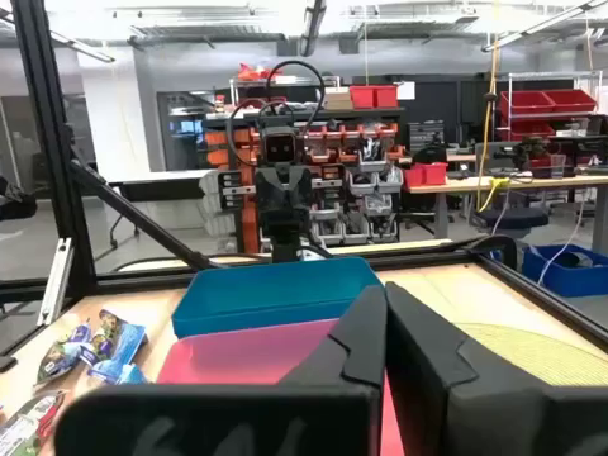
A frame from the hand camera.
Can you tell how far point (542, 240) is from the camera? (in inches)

Estimated at 120.7 in.

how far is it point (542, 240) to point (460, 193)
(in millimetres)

It comes to 1373 mm.

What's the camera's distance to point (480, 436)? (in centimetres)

That's 4.5 cm.

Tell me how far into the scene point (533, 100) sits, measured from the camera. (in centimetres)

That's 342.2 cm.

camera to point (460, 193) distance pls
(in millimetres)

Point (460, 193) sits about 2189 mm away.

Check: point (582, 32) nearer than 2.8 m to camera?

Nope

